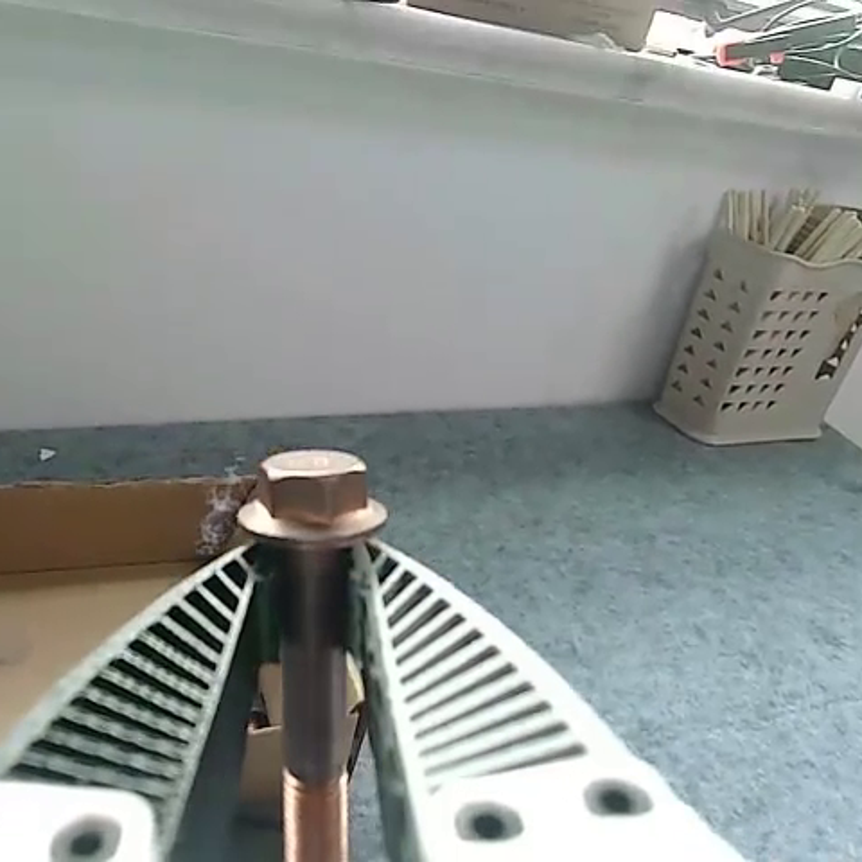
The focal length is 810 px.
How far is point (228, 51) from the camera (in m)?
0.44
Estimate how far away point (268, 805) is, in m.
0.29
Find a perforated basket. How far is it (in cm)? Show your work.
Location: (776, 327)
Edge pixels: (743, 442), (803, 263)
Size in pixels = sqrt((803 - 743)**2 + (442 - 263)**2) = 189 px
Physical size ~ 15.2 cm
Distance from the camera = focal length * physical size / size in pixels = 810 * 15.2 / 189 = 65.1 cm
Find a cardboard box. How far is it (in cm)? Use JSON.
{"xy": [35, 570], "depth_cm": 38.8}
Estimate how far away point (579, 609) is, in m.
0.44
